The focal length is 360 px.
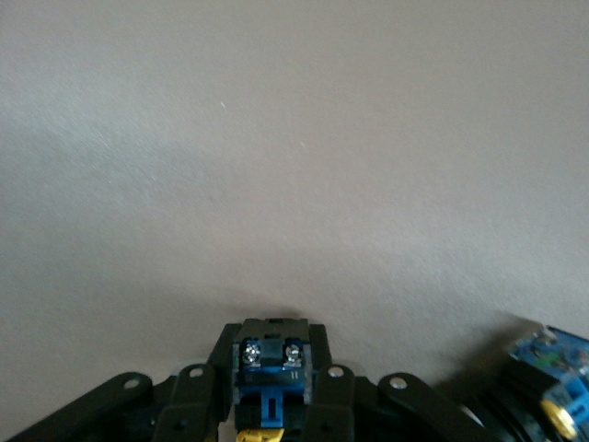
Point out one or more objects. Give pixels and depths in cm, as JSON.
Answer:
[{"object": "switch", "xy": [270, 364], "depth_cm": 13.0}]

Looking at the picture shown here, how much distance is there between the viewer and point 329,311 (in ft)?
0.563

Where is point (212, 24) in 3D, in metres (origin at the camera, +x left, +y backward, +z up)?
(0.040, -0.168, 0.095)

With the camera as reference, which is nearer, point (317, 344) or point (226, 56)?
point (317, 344)

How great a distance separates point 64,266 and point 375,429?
0.149 metres

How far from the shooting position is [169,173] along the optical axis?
0.167 m

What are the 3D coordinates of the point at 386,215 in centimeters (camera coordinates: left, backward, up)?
(-4.3, -17.3, 0.5)

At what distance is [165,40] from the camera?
6.55 inches

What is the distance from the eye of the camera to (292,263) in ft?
0.559

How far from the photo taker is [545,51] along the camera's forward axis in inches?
6.96

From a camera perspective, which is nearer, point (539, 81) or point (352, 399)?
point (352, 399)

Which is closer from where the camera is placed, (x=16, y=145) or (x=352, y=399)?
(x=352, y=399)

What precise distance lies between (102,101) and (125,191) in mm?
43

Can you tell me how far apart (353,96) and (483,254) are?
0.101 m

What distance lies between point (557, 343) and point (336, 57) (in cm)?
16.9

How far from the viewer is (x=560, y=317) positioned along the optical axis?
178 mm

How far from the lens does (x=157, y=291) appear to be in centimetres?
16.7

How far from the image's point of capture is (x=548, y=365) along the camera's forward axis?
155 millimetres
